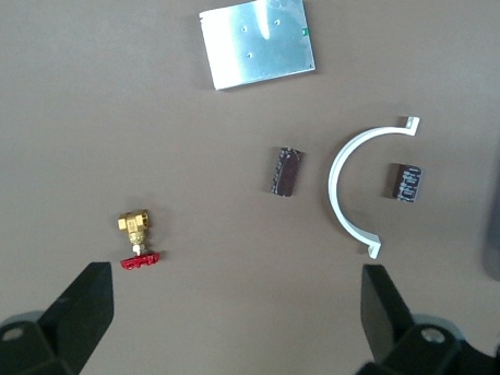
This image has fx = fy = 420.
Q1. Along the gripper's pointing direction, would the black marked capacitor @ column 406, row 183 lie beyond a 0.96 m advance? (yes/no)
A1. No

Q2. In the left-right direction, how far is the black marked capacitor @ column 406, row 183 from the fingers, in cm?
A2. Around 20.0 cm to the right.

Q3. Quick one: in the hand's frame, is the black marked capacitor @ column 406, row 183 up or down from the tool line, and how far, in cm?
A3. It's 4.7 cm down in the gripper's frame.

